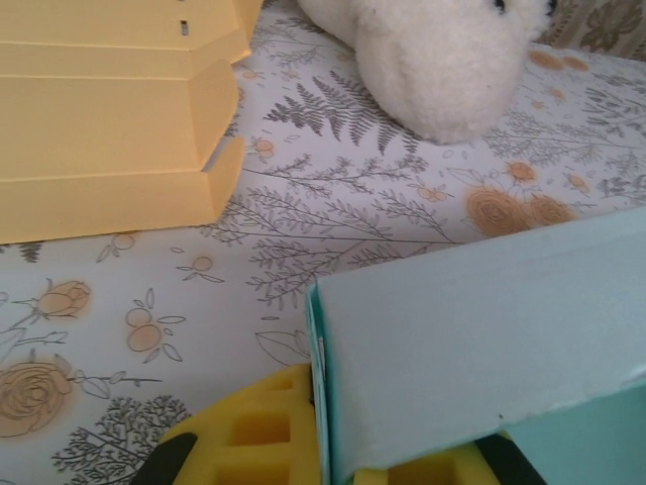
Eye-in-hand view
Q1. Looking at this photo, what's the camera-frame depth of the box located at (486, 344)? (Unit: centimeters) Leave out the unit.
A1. 6.4

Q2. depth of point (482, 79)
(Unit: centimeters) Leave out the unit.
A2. 22.8

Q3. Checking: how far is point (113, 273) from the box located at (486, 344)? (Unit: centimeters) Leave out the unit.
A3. 16.6

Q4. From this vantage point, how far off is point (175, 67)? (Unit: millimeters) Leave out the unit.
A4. 277

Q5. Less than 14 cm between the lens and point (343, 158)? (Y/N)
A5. N.

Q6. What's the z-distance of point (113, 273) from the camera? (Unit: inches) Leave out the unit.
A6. 6.9

